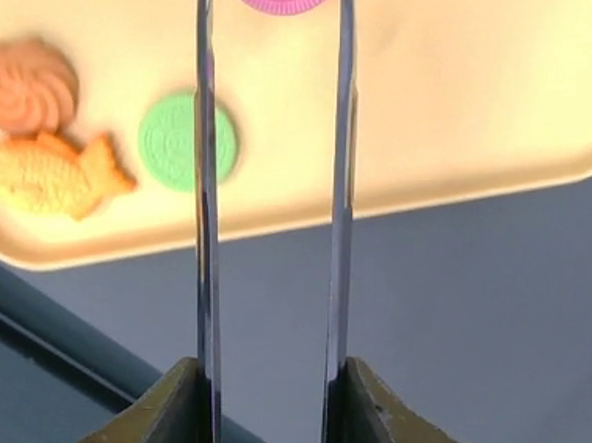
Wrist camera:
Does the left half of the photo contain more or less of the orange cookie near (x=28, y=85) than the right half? more
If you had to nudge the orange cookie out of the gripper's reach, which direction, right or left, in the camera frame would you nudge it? left
